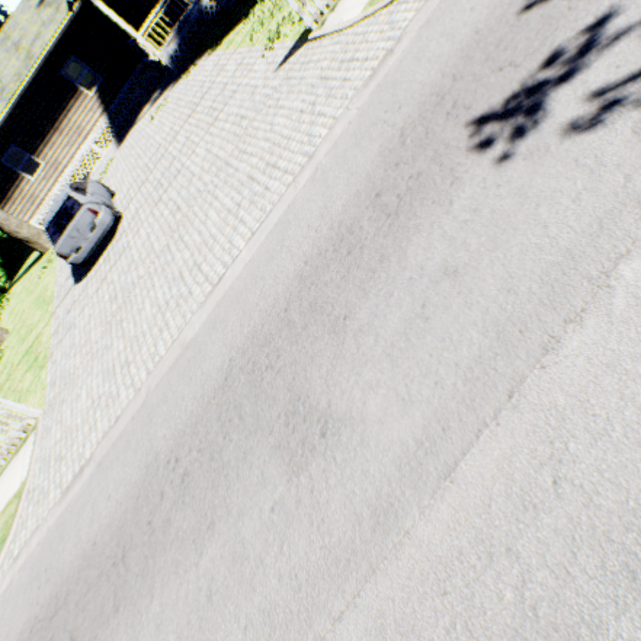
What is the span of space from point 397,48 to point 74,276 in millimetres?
12364

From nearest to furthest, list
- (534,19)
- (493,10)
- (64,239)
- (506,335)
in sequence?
1. (506,335)
2. (534,19)
3. (493,10)
4. (64,239)

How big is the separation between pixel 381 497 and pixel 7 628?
669 centimetres

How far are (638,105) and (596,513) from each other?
2939 millimetres

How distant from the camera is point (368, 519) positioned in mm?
3698

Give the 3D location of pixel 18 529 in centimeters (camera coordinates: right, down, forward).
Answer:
(-533, 363, 834)

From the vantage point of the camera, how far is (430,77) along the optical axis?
553cm

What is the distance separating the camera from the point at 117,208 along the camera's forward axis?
14.7m

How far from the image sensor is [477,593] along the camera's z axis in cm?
300

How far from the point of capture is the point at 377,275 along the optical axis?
186 inches

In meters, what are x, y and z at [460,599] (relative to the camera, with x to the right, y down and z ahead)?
(0.83, 1.66, 3.06)

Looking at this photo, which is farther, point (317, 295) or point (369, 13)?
point (369, 13)

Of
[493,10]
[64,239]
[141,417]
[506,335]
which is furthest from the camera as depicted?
[64,239]

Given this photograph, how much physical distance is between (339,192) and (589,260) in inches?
128

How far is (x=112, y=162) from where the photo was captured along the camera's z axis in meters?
19.6

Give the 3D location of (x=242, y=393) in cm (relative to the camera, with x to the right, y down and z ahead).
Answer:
(-92, 81, 547)

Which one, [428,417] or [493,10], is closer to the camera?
[428,417]

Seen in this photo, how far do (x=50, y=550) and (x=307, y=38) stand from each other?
33.9 feet

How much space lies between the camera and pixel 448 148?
477 centimetres

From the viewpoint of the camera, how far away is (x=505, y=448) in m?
3.22

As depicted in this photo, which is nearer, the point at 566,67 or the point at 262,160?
the point at 566,67

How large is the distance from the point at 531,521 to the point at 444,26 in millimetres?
5793

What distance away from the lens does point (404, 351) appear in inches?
161
